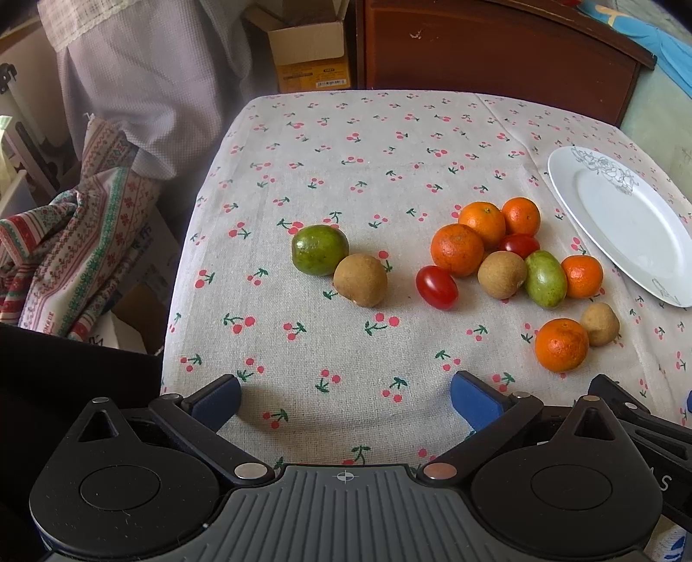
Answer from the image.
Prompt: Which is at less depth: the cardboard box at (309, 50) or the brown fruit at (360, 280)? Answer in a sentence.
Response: Looking at the cardboard box at (309, 50) and the brown fruit at (360, 280), the camera sits closer to the brown fruit.

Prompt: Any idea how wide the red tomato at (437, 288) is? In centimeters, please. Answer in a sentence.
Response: The red tomato at (437, 288) measures 2.6 centimeters across.

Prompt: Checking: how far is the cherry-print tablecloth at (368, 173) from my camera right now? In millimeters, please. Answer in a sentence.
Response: Along the camera's viewing axis, the cherry-print tablecloth at (368, 173) is 238 millimeters out.

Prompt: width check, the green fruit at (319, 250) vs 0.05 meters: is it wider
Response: Nope

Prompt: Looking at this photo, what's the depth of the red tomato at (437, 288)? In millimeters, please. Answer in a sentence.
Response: Seen from the camera, the red tomato at (437, 288) lies at a depth of 165 millimeters.

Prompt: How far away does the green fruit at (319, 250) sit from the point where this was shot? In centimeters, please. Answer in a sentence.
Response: The range from the camera to the green fruit at (319, 250) is 16.7 centimeters.

